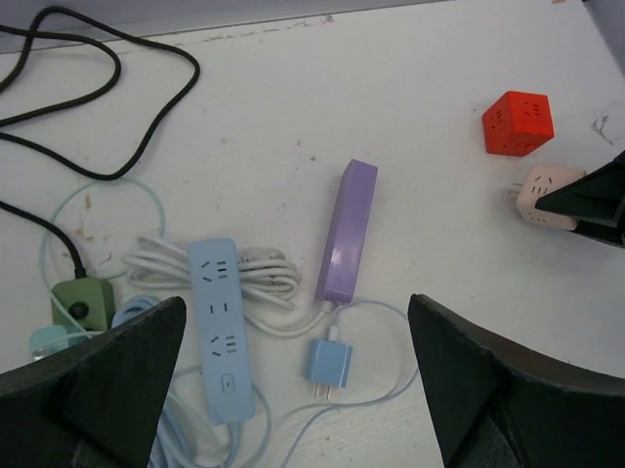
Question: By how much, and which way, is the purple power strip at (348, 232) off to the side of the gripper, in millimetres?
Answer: I'd say 40 millimeters to the right.

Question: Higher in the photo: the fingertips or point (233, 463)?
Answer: In the photo, the fingertips appear higher than point (233, 463).

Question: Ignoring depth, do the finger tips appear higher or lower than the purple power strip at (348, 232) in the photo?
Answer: In the photo, the finger tips appear lower than the purple power strip at (348, 232).

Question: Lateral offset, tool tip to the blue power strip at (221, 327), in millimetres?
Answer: 81 millimeters to the left.

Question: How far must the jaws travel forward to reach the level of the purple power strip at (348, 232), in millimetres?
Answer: 186 millimeters more.

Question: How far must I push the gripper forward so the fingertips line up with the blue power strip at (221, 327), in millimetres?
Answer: 92 millimeters forward.

